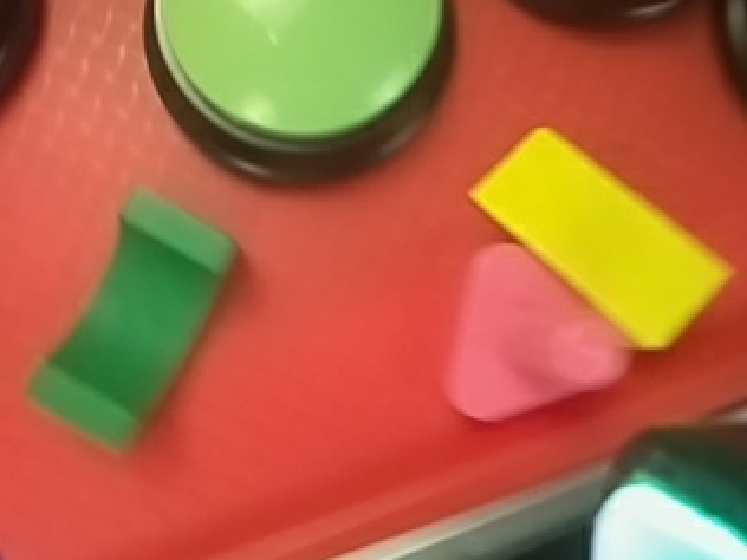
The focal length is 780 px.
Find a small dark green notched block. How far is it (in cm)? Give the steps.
Pixel: (135, 317)
Edge pixels: (90, 298), (190, 352)
Size in the image = √((190 - 90)² + (352 - 298)²) = 114 px
Physical size ≈ 3.3 cm
Distance from the camera = focal length · physical size / size in the image = 780 · 3.3 / 114 = 22.6 cm
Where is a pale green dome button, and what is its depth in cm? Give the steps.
Pixel: (299, 8)
Edge pixels: (150, 20), (445, 20)
Size in the image = 445 - 150 = 295 px
Physical size ≈ 8.1 cm
Distance from the camera = focal length · physical size / size in the image = 780 · 8.1 / 295 = 21.4 cm
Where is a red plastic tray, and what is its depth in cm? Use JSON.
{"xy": [308, 381], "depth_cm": 23.4}
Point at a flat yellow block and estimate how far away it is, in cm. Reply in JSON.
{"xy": [599, 237], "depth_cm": 22.1}
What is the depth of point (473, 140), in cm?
24.1
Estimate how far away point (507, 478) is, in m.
0.22
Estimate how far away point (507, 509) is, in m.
0.22
